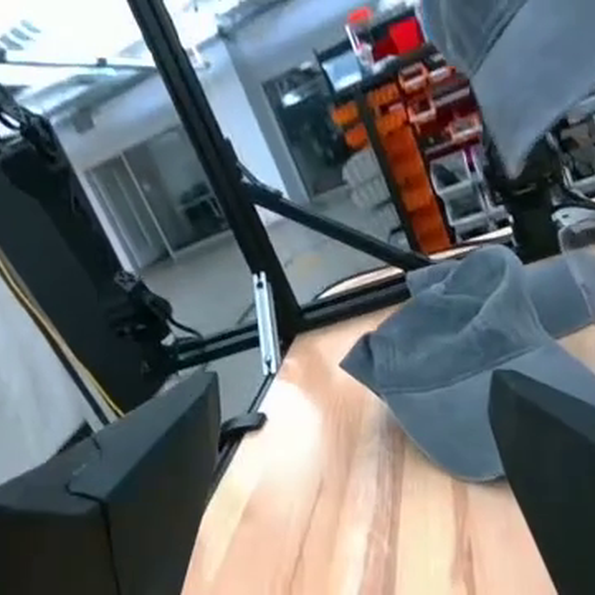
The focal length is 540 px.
Prompt: In which lateral direction, left or right, does the hat near (x=465, y=331) sit relative to the gripper?
Response: right

Prompt: Is the gripper going to be short of the hat near (x=465, y=331) even after moving 0.2 m in the direction it points? Answer yes or no.
Response: Yes

